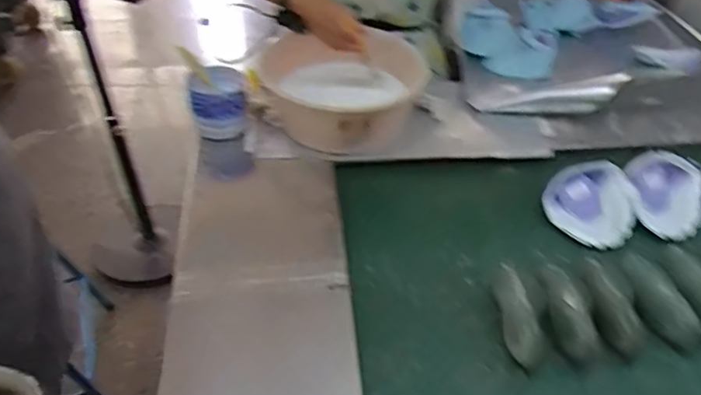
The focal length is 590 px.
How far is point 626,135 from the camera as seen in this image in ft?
4.041

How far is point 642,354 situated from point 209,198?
704 millimetres

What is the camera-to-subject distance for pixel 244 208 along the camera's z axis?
3.214 feet

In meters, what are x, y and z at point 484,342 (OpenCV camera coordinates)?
(0.196, 0.212, 0.845)

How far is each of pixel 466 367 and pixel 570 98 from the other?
67.0cm

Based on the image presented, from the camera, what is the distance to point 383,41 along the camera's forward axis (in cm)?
117.7

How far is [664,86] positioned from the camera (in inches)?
47.72

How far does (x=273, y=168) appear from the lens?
1.089 metres

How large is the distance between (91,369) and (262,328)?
979 millimetres

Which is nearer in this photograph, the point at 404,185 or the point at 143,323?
the point at 404,185

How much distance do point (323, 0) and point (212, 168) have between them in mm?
372

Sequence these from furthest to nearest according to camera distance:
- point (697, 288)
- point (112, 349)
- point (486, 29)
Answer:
point (112, 349), point (486, 29), point (697, 288)

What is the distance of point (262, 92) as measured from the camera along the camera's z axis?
119.8cm

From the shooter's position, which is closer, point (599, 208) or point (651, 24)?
point (599, 208)

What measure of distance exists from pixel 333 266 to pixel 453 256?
0.209 m

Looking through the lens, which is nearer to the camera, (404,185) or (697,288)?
(697,288)

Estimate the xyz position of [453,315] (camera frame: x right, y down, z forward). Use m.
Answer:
(0.158, 0.180, 0.887)

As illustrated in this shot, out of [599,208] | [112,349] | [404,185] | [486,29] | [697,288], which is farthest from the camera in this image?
[112,349]

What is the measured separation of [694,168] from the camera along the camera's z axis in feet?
3.372

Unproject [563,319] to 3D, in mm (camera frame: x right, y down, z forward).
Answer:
(304, 173, 808)

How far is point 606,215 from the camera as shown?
99.8 cm

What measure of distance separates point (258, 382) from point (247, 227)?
277mm

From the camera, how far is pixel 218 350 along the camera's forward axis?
0.766m
